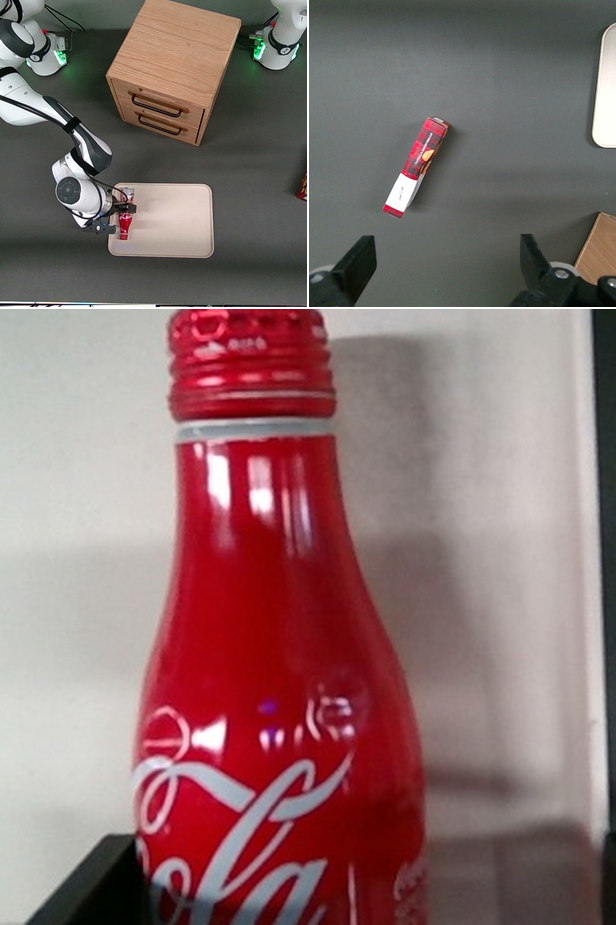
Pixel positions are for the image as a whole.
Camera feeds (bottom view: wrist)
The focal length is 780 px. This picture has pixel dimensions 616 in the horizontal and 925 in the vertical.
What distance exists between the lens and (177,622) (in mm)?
129

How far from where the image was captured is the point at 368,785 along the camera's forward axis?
125 millimetres

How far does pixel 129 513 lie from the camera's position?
18.2cm

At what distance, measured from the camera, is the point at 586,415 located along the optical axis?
0.461 feet

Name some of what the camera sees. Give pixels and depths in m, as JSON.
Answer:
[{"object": "bottle", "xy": [278, 762], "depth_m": 0.120}]

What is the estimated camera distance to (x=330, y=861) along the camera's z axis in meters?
0.123

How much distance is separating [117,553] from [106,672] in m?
0.029

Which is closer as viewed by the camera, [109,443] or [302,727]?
[302,727]

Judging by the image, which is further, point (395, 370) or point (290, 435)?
point (395, 370)

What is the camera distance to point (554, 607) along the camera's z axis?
5.98 inches

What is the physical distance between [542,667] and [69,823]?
0.124 meters

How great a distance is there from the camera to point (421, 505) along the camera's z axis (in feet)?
0.518

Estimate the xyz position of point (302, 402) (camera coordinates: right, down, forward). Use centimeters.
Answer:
(-0.1, -3.4, 12.4)

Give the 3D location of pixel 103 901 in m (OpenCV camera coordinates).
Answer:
(-0.032, 0.045, 0.129)

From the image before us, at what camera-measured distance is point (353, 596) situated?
13.0cm

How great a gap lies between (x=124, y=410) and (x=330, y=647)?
0.284 feet

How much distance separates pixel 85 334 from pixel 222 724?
0.342 ft
